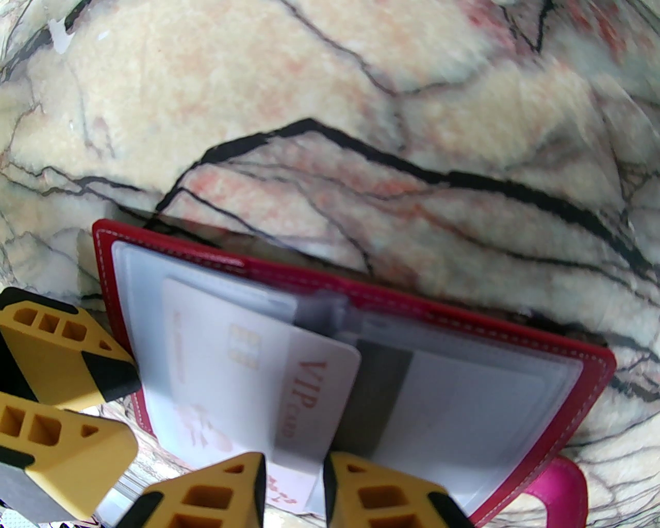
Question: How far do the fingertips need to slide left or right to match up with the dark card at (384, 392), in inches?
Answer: 0.7 inches to the right

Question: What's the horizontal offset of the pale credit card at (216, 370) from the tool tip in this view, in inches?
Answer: 1.0 inches to the left

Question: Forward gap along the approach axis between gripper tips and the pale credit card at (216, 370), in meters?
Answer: 0.011 meters

